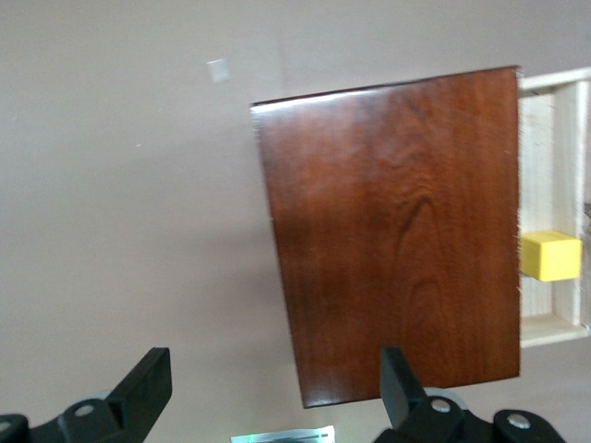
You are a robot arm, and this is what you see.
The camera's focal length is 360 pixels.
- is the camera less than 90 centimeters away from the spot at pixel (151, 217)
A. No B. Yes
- B. Yes
